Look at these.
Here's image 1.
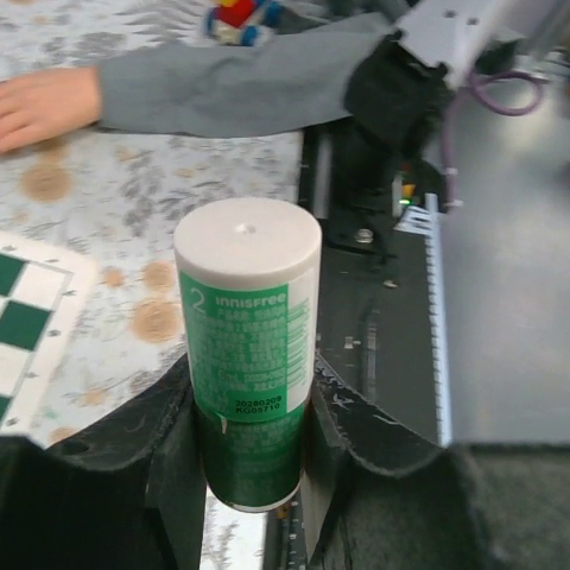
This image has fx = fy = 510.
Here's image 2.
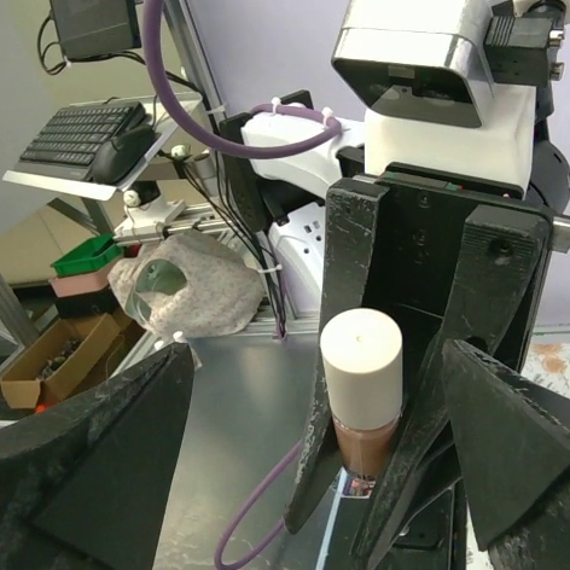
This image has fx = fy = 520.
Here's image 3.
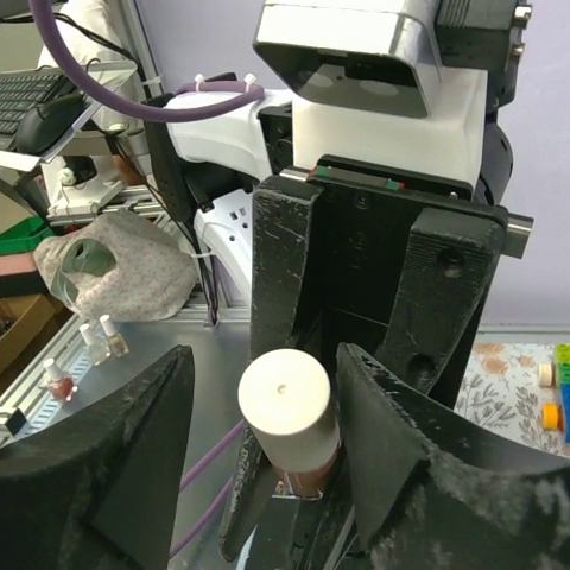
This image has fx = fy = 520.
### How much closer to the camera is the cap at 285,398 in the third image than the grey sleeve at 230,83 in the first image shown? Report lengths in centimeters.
40.3

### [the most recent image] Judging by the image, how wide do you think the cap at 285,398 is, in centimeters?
2.2

